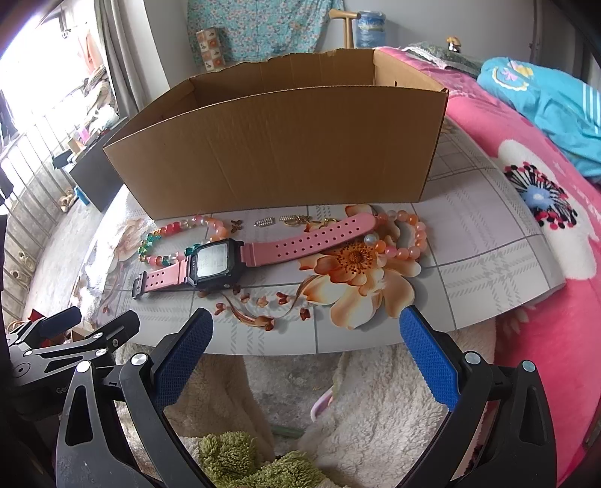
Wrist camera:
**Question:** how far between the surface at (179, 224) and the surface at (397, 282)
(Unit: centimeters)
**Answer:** around 15.3 centimeters

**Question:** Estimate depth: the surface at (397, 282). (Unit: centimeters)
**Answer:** around 11.2 centimeters

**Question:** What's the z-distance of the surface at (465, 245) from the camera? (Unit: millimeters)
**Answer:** around 119 millimeters

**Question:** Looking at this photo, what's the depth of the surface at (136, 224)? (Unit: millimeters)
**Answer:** around 168 millimeters

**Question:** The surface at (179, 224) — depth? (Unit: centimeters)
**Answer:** around 15.5 centimeters

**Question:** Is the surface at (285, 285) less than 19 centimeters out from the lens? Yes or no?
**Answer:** yes

